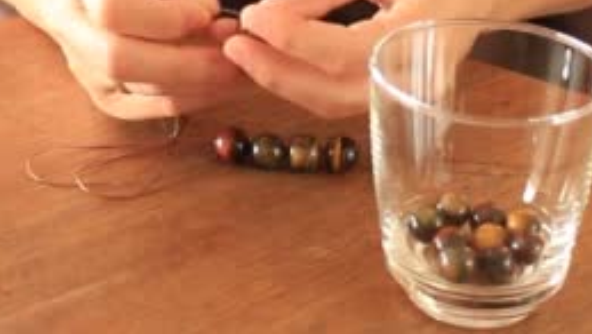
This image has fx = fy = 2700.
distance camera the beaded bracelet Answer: about 91.5 centimeters
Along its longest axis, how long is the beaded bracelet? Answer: about 4.9 centimeters
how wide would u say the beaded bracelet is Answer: about 1.2 centimeters
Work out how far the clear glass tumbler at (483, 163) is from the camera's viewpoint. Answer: about 85.2 centimeters
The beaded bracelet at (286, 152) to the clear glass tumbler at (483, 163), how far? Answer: about 8.8 centimeters
